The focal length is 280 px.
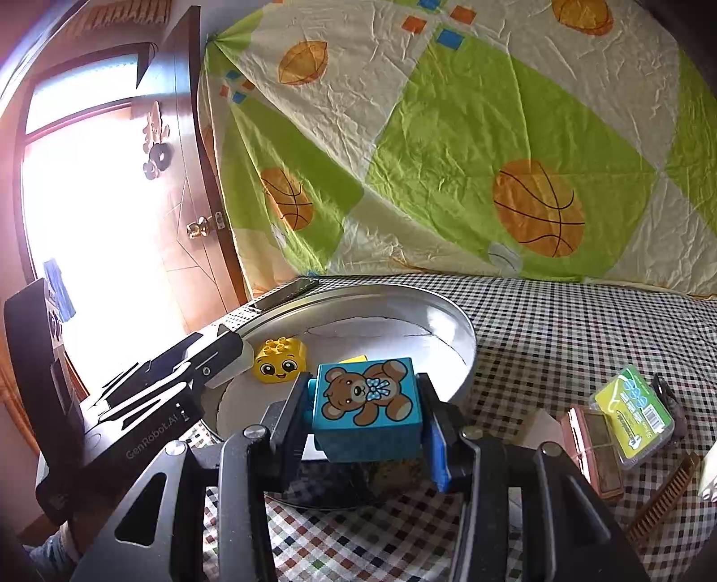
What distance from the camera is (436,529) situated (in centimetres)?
12.7

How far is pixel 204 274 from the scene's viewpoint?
874 mm

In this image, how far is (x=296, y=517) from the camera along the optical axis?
0.150 meters

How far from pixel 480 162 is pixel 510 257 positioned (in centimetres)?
16.9

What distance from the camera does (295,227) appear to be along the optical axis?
597 mm

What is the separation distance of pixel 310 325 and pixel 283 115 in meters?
0.490

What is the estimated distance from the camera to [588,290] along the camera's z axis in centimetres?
34.4

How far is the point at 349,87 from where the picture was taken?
0.386 m

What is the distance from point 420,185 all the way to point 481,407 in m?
0.368

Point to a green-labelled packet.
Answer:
(634, 414)

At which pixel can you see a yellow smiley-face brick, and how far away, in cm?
(280, 365), 29.1 cm

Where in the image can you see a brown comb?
(663, 502)

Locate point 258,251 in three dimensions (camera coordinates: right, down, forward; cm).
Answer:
(-28.7, -15.9, 72.1)

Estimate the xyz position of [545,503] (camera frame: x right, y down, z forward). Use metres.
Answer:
(0.045, 0.048, 0.043)

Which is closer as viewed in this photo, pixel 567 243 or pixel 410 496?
pixel 410 496

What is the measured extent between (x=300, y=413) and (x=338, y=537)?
122 millimetres

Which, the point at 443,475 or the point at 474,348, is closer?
the point at 443,475

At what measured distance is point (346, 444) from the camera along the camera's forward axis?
0.090 metres

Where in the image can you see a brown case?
[592, 441]

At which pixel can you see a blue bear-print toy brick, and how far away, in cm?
[368,396], 9.5 cm

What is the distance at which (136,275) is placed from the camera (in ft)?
3.680

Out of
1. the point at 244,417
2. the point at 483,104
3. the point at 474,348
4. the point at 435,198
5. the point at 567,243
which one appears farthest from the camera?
the point at 435,198

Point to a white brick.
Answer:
[710,477]
